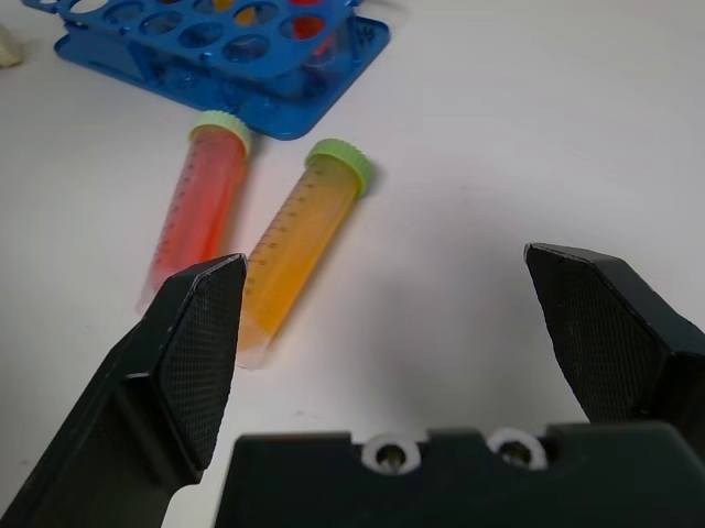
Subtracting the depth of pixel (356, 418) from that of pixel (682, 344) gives -11 centimetres.
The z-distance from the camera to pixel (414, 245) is 21 centimetres.
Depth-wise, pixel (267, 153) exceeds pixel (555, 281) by 16 centimetres.
